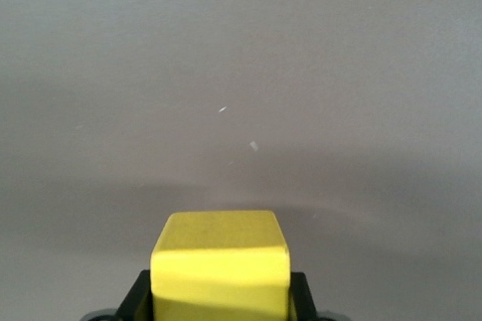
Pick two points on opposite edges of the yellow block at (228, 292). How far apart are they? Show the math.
Physical span ≈ 4.9 cm
Endpoints: (153, 295), (287, 291)
Apparent span = √((287 − 153)² + (295 − 291)²) = 134 px
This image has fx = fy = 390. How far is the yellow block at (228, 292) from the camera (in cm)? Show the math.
Depth = focal length × physical span / apparent span = 390 × 4.9 / 134 = 14.3 cm
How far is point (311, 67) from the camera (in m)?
0.232
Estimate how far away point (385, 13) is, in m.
0.225
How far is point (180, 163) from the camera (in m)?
0.245
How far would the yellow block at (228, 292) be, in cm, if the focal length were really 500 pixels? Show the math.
Depth = focal length × physical span / apparent span = 500 × 4.9 / 134 = 18.3 cm
